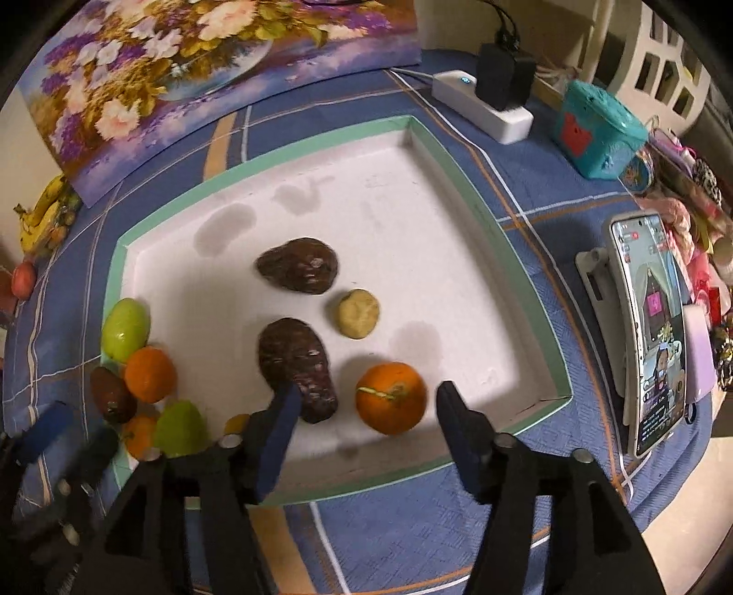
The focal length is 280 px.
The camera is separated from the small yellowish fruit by 14 centimetres.
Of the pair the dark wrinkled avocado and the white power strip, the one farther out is the white power strip.
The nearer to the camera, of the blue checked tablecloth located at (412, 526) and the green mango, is the blue checked tablecloth.
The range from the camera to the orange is 12 centimetres.
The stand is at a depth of 15 centimetres.
